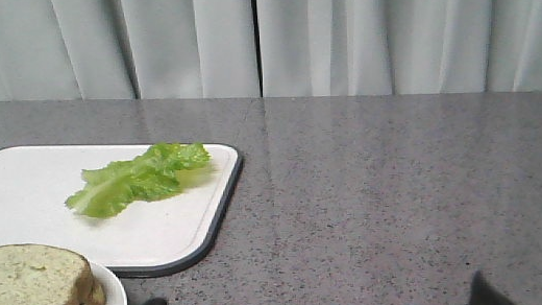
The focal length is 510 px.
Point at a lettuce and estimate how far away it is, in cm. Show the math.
Location: (145, 177)
Edge pixels: (66, 202), (208, 155)
Apparent size = √((208 - 66)² + (202 - 155)²) = 150 px
Physical size ≈ 14.7 cm
Distance = focal length · physical size / apparent size = 510 · 14.7 / 150 = 50.0 cm
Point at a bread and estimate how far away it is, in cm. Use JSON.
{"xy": [37, 286], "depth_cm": 35.3}
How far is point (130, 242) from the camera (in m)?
0.457
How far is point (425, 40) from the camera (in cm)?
75.1
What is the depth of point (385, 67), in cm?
76.5
